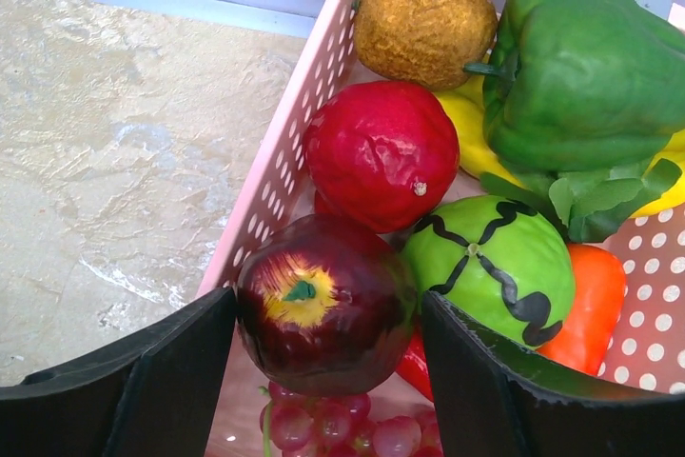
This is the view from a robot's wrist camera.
Prompt: How far does the maroon apple sit to either side of the jaws? Tell me briefly.
Response: Approximately 0.1 centimetres left.

Prompt: How much space is there between your fingertips and the grapes? Tell me briefly.
Response: I estimate 7.2 centimetres.

Prompt: the depth at the maroon apple? Tell me briefly.
Response: Maybe 12.9 centimetres.

